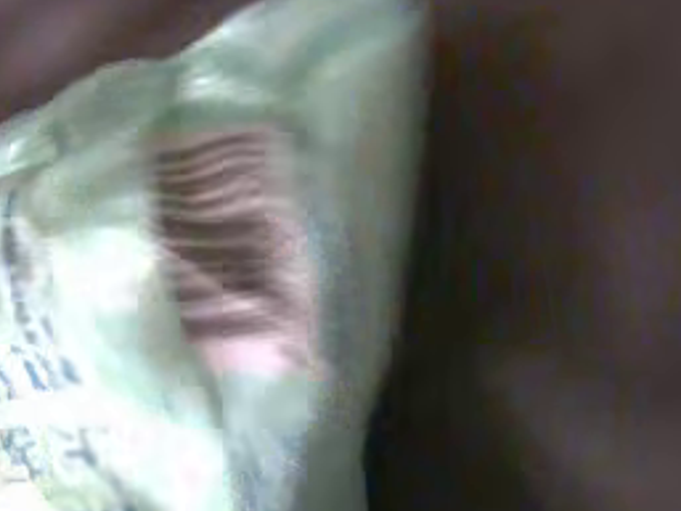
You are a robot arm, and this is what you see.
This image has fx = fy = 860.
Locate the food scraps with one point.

I can't tell, because I don't see any food scraps.

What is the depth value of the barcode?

Somewhere near 4.2 inches.

